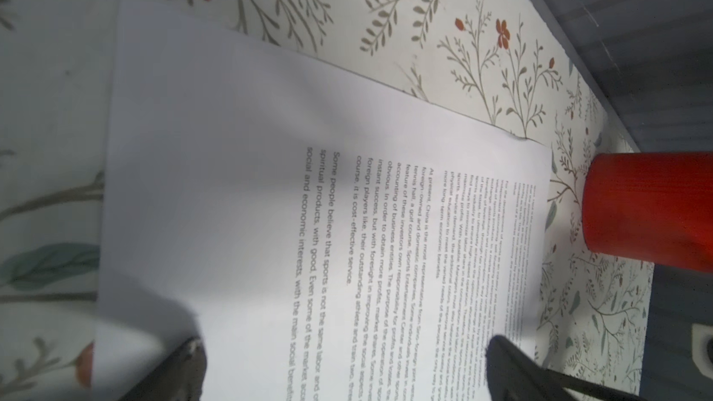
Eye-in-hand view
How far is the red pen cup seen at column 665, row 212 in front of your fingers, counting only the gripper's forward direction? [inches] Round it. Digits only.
6
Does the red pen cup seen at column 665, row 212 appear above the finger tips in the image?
yes
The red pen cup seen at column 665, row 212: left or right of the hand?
right
